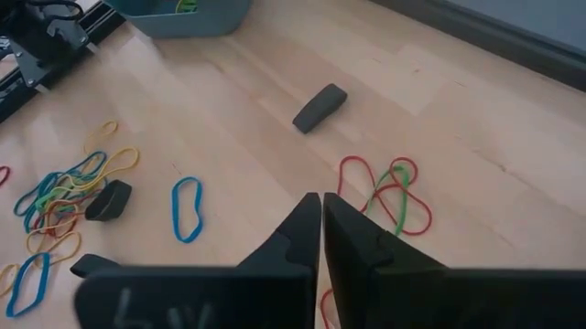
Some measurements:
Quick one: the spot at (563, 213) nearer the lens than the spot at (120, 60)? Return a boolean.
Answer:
True
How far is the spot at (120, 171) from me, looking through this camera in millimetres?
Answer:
371 mm.
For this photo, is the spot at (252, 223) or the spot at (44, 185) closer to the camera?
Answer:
The spot at (252, 223).
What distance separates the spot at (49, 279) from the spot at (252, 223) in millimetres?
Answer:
247 mm.
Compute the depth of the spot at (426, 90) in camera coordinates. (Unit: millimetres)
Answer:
297 mm.
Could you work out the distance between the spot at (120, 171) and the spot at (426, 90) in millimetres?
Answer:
367 mm.
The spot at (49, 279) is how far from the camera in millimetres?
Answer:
330 mm.
